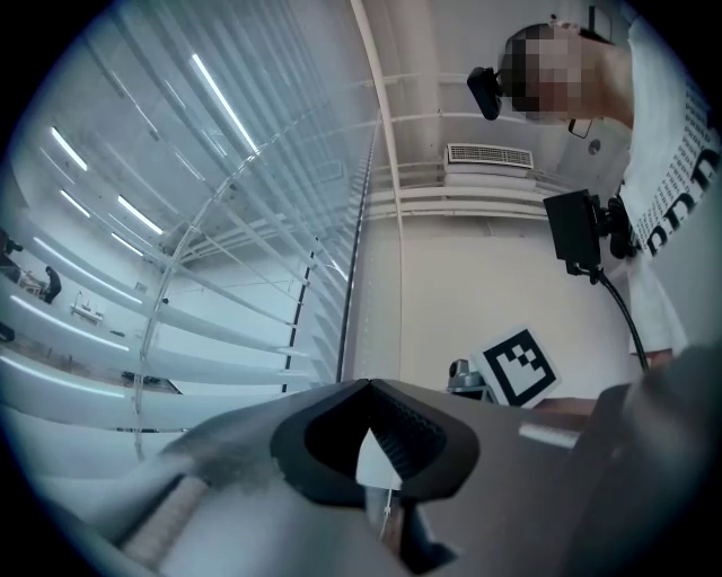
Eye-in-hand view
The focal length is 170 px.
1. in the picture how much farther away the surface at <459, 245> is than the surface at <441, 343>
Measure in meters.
0.37 meters.
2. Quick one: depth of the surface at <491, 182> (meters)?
1.45 meters.
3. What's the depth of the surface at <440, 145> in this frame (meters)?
1.56 meters.
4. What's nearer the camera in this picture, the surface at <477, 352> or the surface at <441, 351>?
The surface at <477, 352>.
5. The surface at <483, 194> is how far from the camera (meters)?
1.49 meters.
